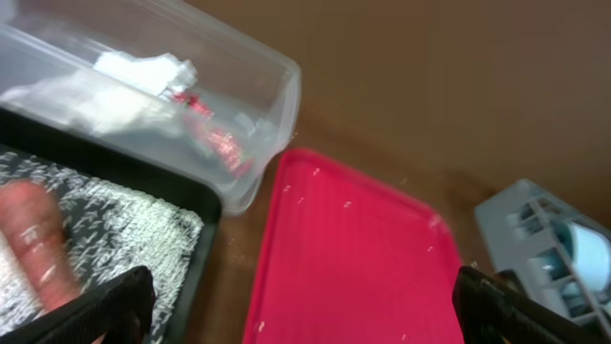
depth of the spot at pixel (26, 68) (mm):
323
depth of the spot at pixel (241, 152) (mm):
372
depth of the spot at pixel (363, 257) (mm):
380
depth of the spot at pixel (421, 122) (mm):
598
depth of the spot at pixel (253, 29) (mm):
513
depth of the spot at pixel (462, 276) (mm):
91
